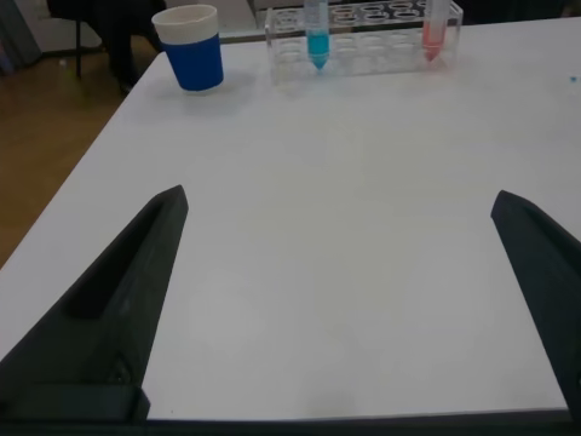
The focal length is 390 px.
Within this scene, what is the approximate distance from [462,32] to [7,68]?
3.063 metres

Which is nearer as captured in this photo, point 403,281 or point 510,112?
point 403,281

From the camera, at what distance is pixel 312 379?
8.80 inches

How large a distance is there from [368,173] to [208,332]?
7.83 inches

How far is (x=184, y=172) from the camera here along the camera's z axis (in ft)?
1.263

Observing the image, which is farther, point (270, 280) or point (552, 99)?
point (552, 99)

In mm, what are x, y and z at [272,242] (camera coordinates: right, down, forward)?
(-13, 19, 306)

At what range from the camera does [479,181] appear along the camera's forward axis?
0.336 meters

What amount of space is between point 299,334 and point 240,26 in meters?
2.053

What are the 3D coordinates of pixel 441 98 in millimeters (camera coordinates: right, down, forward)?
(176, -139, 447)

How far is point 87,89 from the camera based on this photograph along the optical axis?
2.368 m

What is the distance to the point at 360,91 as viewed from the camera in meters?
0.478

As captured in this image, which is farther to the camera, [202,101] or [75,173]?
[202,101]

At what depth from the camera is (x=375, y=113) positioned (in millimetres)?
435

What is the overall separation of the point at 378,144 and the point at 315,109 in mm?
102

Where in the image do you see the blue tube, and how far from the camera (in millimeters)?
(317, 29), 474 millimeters

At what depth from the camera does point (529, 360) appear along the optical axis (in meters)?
0.218

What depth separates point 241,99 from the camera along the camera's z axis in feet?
1.601
